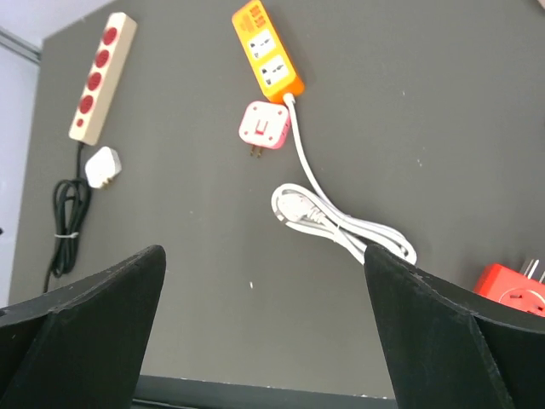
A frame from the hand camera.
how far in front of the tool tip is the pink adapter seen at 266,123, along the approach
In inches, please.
11.3
